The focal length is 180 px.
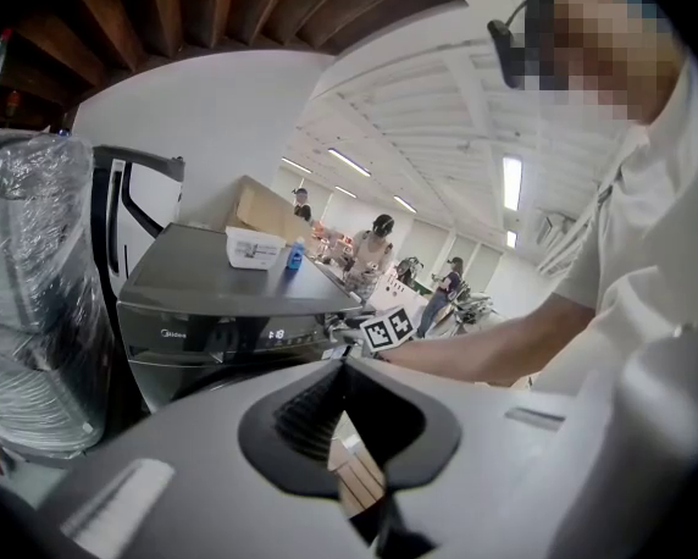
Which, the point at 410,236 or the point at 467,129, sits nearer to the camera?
the point at 467,129

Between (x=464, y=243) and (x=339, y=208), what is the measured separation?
3.533m

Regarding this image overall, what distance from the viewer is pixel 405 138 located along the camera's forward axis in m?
2.282

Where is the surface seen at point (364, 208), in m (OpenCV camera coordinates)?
(0.429, -1.938, 4.775)

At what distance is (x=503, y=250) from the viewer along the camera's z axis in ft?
12.545

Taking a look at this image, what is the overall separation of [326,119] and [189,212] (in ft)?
9.056

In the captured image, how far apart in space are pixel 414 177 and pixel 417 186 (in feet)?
1.023

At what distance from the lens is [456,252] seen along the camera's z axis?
171.56 inches

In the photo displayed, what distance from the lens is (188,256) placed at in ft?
1.253

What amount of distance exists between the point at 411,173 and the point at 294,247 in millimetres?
3501

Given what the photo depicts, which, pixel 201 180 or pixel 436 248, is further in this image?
pixel 436 248

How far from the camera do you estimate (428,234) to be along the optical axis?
4.565 metres

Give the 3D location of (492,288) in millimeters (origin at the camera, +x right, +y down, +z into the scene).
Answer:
(3485, 252, 3884)

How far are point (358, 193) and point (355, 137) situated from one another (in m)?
1.906

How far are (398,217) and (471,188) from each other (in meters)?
2.239

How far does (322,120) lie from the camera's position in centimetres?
255.4

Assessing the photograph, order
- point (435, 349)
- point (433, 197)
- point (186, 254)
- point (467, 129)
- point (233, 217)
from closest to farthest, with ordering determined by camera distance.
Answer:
1. point (435, 349)
2. point (186, 254)
3. point (233, 217)
4. point (467, 129)
5. point (433, 197)

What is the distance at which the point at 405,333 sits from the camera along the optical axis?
0.353 metres

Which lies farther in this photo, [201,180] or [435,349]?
[201,180]

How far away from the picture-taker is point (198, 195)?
109.2 centimetres

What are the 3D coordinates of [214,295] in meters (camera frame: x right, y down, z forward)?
(-0.267, 0.036, 0.313)

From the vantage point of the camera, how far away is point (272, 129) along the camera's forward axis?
1.218 m

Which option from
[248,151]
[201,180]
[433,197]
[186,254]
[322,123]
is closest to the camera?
[186,254]
